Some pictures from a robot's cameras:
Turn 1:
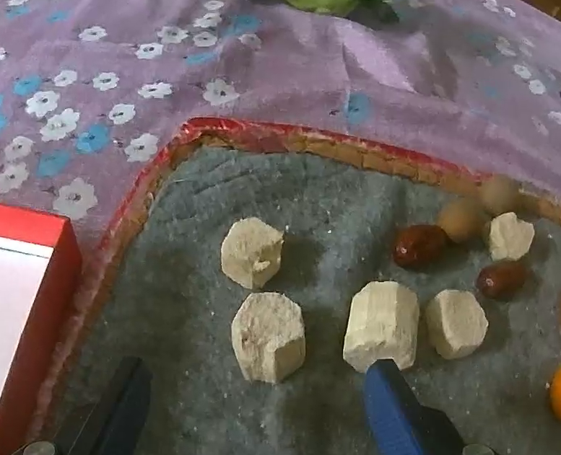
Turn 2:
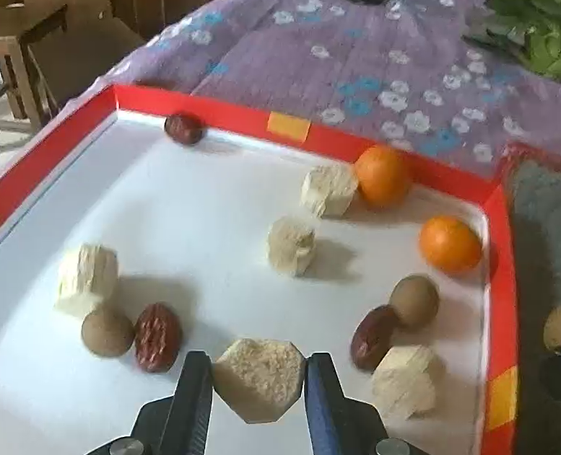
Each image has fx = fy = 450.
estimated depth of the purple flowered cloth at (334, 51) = 392 millimetres
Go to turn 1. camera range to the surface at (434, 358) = 173 millimetres
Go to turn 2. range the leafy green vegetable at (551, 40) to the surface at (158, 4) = 1333 millimetres
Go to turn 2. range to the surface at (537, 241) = 250 millimetres
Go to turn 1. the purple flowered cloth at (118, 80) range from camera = 262 millimetres
